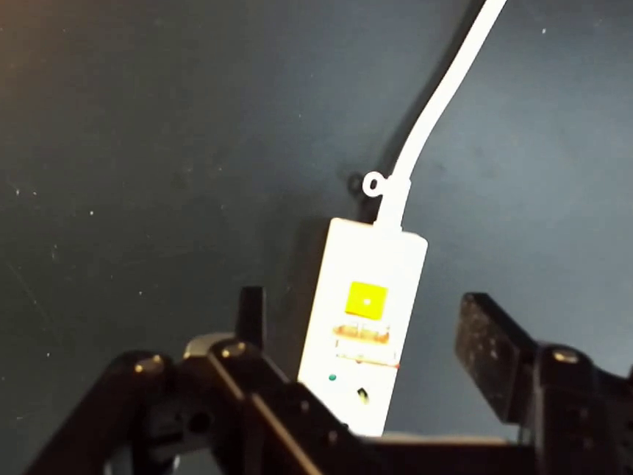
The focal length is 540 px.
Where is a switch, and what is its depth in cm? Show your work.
Pixel: (365, 300)
Opposite edges: (348, 296), (383, 304)
Apparent span = √((383 - 348)² + (304 - 296)²) = 36 px
Actual span ≈ 2.1 cm
Depth = focal length × actual span / apparent span = 540 × 2.1 / 36 = 31.5 cm
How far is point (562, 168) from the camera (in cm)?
32.3
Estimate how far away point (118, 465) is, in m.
0.09
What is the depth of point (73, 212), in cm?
32.9
